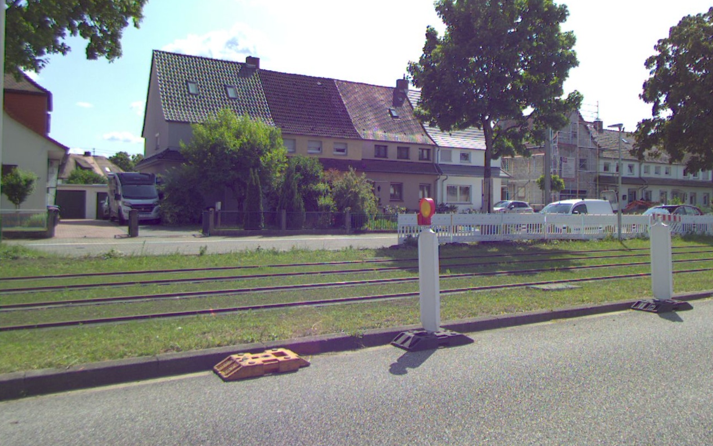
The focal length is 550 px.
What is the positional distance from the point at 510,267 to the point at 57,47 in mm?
12239

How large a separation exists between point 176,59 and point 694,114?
98.3ft

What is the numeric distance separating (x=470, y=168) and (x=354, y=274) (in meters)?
32.7

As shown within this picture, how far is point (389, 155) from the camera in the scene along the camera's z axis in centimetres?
3878

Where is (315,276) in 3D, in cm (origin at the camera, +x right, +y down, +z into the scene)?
(-76, 96, 1032)

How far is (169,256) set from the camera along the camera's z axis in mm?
12759

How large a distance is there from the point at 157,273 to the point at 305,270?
2784mm

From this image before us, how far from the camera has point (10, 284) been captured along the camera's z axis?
8.81m

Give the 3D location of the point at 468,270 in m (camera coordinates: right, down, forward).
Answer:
(2.27, 0.93, 11.21)

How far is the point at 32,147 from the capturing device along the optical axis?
2450cm

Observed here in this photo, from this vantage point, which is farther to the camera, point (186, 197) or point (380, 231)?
point (186, 197)

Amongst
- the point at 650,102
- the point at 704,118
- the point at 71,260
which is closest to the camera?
the point at 71,260

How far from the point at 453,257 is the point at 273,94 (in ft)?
86.8

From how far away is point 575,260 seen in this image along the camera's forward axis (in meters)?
13.1

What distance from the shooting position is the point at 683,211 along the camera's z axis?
25.0m

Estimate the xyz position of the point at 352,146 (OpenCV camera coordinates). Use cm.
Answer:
(-26, -505, 3730)

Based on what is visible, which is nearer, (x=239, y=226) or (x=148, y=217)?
(x=239, y=226)

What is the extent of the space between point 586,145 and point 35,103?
43.0 metres

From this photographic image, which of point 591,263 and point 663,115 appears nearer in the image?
point 591,263

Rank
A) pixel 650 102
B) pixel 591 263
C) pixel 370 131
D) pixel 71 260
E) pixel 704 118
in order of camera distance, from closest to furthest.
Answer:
pixel 71 260
pixel 591 263
pixel 704 118
pixel 650 102
pixel 370 131

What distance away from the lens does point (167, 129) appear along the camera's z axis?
3120cm

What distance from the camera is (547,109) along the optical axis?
2040 cm

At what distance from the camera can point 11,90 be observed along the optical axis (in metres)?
25.5
